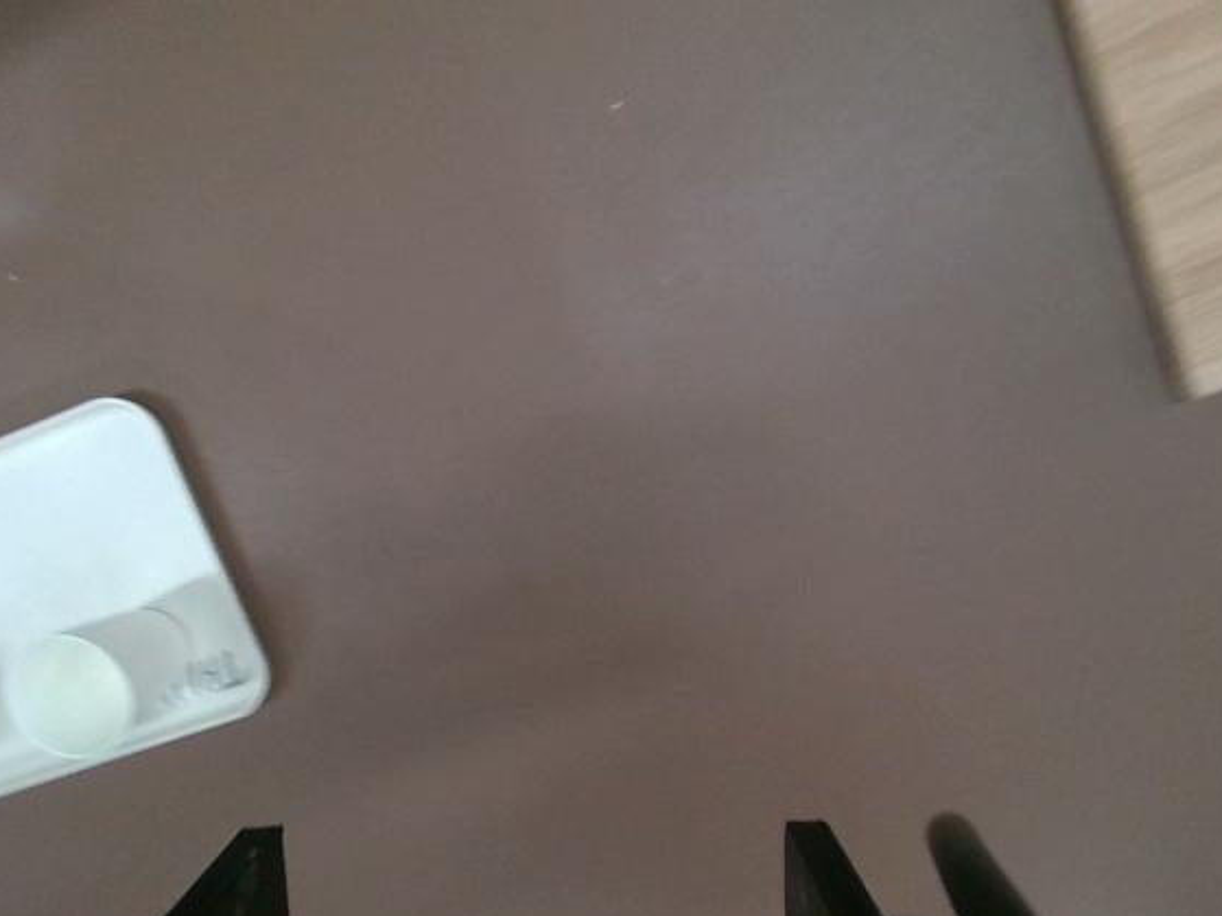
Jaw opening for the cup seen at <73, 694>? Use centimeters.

6.7

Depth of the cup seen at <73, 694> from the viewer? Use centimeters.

47.5

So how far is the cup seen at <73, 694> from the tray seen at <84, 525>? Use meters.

0.125

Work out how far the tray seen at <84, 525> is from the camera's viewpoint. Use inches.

21.5

